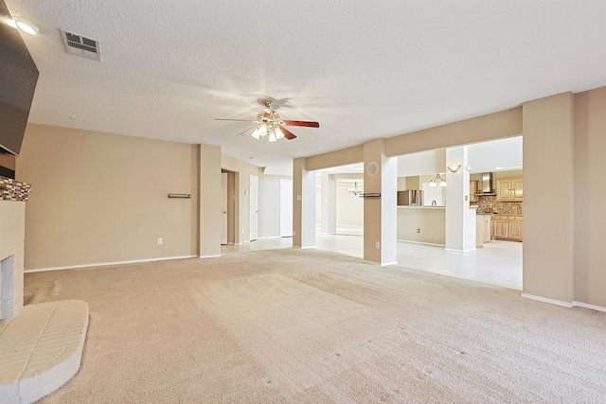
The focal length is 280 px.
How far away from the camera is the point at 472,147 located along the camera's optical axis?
8180 millimetres

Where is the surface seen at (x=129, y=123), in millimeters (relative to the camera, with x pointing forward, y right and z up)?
(4562, -2802, 1268)

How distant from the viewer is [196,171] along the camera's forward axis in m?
6.11

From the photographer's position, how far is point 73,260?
489 cm

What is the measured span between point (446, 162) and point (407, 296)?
504cm

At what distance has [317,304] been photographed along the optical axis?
10.3 feet

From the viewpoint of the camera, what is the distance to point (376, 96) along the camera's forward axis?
11.0 ft

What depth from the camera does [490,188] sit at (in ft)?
33.9

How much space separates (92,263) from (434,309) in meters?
5.55

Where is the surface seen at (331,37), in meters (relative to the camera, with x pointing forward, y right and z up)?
(2.18, 0.22, 1.27)

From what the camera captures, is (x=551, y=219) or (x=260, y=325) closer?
(x=260, y=325)

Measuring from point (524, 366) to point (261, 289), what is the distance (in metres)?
2.71

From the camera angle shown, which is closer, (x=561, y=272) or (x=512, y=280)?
(x=561, y=272)

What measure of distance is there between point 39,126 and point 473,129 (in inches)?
268

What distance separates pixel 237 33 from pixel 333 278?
11.1 feet

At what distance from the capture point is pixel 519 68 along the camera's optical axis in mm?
2643

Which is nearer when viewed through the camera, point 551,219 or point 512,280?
point 551,219

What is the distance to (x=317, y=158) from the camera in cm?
729

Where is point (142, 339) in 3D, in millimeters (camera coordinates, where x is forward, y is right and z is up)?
(2301, -1305, -1117)

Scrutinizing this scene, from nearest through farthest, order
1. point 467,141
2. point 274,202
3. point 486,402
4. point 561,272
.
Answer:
point 486,402
point 561,272
point 467,141
point 274,202

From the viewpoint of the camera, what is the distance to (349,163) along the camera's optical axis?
636cm

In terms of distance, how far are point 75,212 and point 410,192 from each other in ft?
28.0

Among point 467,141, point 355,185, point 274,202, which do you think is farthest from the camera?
point 355,185
